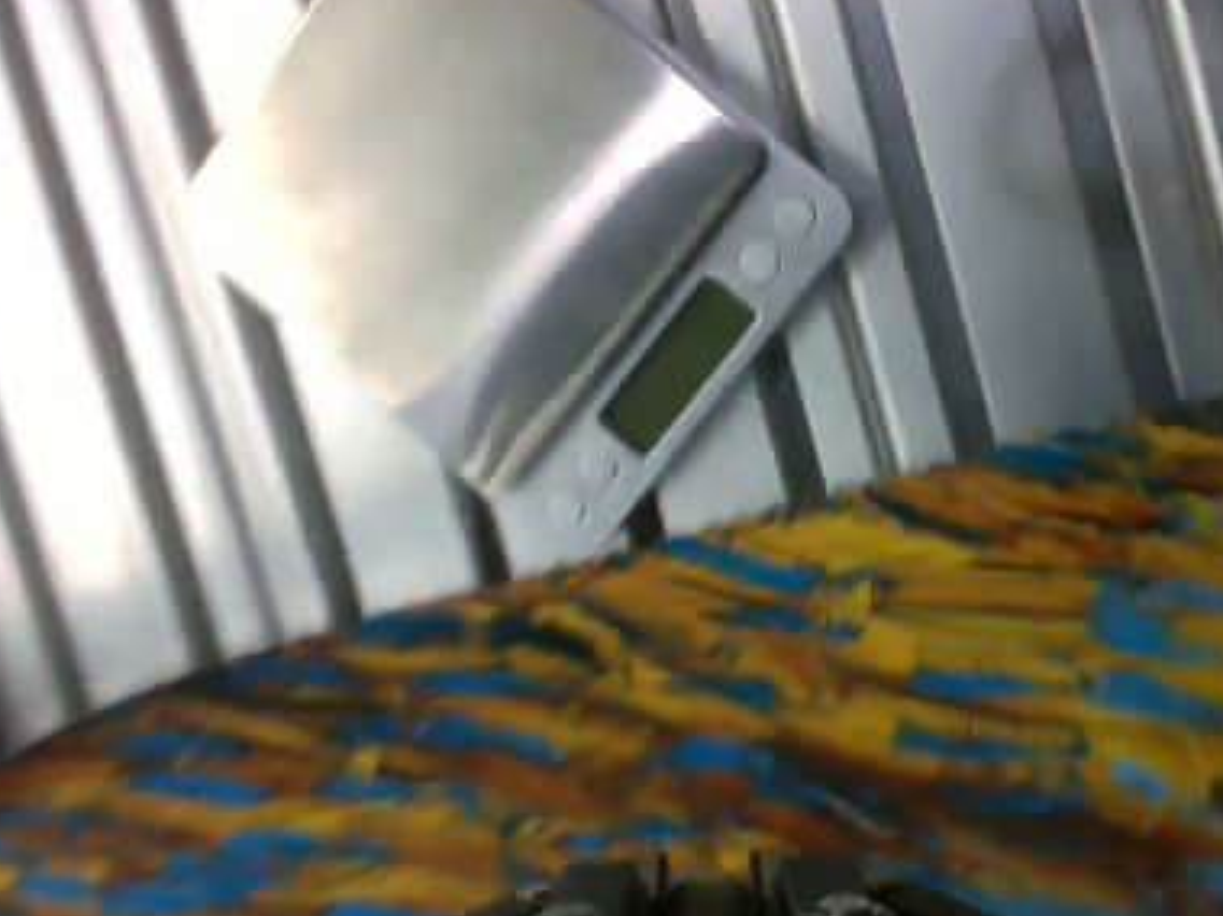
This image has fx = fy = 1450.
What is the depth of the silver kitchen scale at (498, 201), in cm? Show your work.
Real size ~ 10.9 cm
Edge pixels: (287, 45), (720, 397)
Size in pixels = sqrt((720 - 287)**2 + (397 - 45)**2) = 558 px
Distance from the camera = focal length * real size / size in pixels = 1450 * 10.9 / 558 = 28.3 cm
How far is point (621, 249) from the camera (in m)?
0.289
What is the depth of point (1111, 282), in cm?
29.7
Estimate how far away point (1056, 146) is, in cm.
29.4
